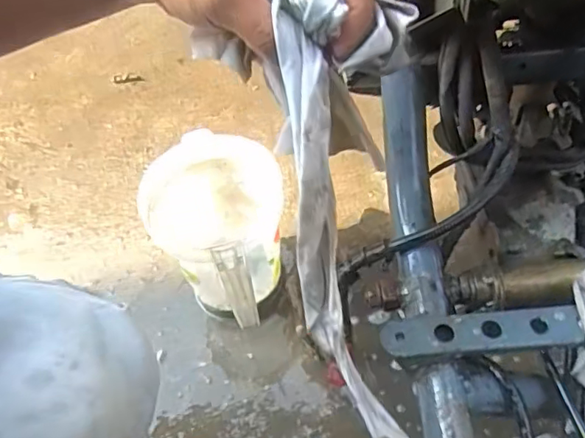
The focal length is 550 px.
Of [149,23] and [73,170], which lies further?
[149,23]

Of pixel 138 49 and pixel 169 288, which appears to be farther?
pixel 138 49

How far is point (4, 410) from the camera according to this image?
26.8 cm

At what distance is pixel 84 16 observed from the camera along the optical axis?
32.4 cm

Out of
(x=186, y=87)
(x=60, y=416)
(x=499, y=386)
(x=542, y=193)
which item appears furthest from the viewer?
(x=186, y=87)

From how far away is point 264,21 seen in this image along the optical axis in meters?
0.269

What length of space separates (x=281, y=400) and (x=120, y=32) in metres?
0.743

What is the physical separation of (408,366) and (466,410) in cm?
5.0

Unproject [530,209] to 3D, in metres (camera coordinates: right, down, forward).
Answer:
(0.228, -0.009, 0.523)

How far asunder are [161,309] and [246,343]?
4.57 inches

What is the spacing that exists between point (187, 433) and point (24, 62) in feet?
2.558

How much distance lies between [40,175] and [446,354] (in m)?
0.700

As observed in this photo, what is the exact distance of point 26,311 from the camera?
0.295 metres

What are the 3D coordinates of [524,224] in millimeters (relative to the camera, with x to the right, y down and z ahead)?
(220, 5, 516)

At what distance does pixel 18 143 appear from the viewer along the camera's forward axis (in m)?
0.902

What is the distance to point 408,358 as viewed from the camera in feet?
1.336

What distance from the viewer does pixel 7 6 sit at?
312 millimetres

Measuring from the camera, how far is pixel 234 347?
0.678m

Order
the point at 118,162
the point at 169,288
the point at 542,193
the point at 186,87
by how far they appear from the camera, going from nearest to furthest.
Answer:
the point at 542,193 → the point at 169,288 → the point at 118,162 → the point at 186,87

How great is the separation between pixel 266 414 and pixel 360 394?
0.845ft

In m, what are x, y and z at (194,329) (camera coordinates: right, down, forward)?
(-0.121, 0.136, 0.690)

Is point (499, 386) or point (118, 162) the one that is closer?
point (499, 386)

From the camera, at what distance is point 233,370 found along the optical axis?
25.95 inches
